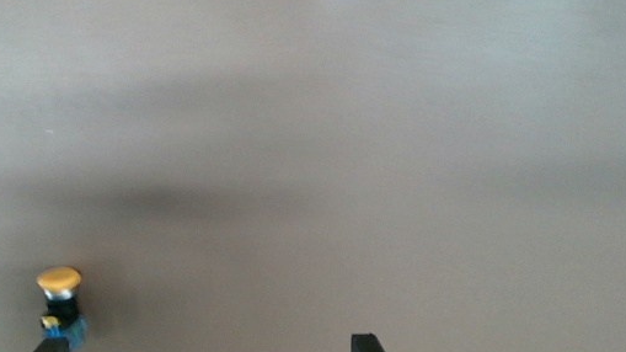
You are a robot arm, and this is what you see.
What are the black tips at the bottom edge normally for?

Gripping objects

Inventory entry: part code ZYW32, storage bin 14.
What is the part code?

The part code is ZYW32.

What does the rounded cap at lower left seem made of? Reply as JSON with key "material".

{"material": "plastic"}

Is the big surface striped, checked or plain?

Plain

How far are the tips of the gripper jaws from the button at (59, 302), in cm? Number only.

36.5

